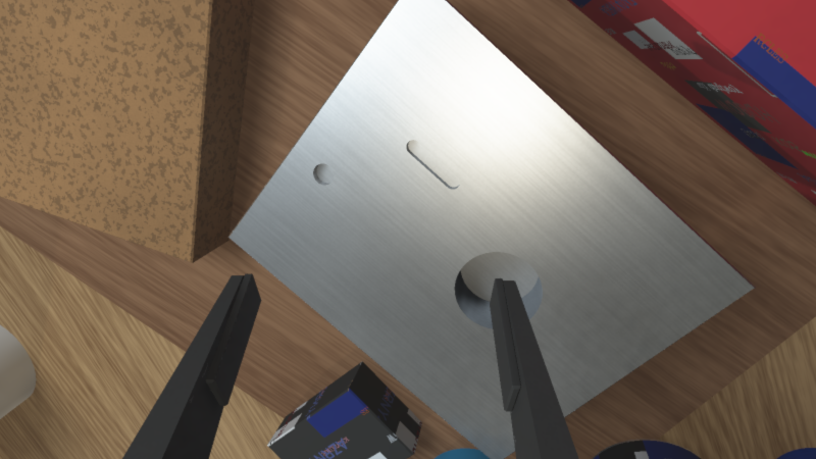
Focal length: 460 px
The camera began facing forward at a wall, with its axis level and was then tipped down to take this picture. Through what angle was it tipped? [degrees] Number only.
67
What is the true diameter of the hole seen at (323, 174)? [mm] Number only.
8
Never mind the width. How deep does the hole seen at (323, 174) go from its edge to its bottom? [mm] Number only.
3
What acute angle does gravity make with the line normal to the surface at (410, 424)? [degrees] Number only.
90
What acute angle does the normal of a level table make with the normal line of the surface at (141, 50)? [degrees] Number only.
0
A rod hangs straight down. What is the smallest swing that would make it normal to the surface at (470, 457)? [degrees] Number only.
82
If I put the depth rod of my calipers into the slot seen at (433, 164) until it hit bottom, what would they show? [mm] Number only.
3
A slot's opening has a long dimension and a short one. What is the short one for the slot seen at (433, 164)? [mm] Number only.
5
